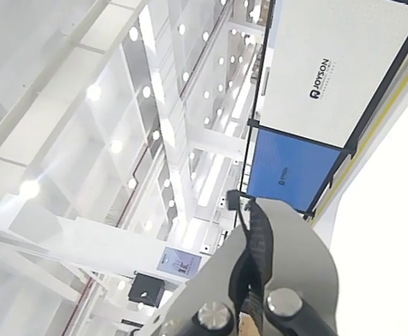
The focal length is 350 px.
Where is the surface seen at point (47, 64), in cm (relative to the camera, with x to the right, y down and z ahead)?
(-271.1, -177.1, 697.2)

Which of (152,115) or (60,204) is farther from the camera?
(152,115)

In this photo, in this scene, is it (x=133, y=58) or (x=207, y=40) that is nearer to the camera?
(x=133, y=58)

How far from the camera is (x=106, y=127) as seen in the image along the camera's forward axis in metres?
7.83

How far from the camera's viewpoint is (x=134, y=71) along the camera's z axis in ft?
27.60

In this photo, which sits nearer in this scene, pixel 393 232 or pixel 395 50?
pixel 393 232

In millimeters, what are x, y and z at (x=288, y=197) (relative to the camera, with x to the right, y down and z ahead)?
(1092, 380, 3928)

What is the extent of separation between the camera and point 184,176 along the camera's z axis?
342.83 inches

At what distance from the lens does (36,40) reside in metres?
7.21

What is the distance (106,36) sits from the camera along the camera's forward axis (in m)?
7.40

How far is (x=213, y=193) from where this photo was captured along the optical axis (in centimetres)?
848.0

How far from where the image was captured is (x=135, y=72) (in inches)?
333.11

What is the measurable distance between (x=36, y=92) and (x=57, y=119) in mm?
734

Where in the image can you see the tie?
(233, 198)

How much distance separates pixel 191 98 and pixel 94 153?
2842 millimetres

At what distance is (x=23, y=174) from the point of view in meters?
5.95

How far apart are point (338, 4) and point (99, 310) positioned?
7.79 metres

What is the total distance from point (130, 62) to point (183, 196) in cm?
322.9
